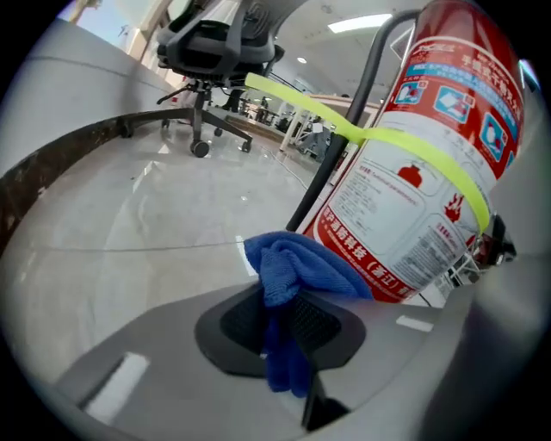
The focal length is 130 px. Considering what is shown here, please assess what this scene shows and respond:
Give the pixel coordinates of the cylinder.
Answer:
(384, 194)

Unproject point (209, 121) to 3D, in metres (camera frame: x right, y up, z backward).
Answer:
(-0.339, 0.508, -0.549)

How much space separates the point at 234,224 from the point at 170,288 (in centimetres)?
14.9

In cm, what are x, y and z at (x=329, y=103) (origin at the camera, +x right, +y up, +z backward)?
(53.4, 111.5, -96.3)

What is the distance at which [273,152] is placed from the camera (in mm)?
1192

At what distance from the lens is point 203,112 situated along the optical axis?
0.511m

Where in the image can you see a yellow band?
(398, 139)

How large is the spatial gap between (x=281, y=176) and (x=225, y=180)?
0.317 meters

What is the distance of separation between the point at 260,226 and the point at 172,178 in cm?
24.7

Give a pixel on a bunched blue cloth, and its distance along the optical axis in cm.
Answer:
(293, 270), 9.5 cm

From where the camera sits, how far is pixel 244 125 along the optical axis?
2.484 metres

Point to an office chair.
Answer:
(215, 52)

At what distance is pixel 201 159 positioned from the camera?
0.405m

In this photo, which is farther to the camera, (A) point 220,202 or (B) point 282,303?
(A) point 220,202

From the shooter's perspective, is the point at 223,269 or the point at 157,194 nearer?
the point at 223,269

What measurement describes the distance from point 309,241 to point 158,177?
0.355 meters

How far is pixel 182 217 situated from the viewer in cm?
19.8

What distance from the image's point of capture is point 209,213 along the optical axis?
234 mm

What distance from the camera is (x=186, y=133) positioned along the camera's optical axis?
2.069 ft

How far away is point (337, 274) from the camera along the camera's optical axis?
0.088 m

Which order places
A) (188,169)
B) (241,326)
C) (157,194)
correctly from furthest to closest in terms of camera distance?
(188,169), (157,194), (241,326)
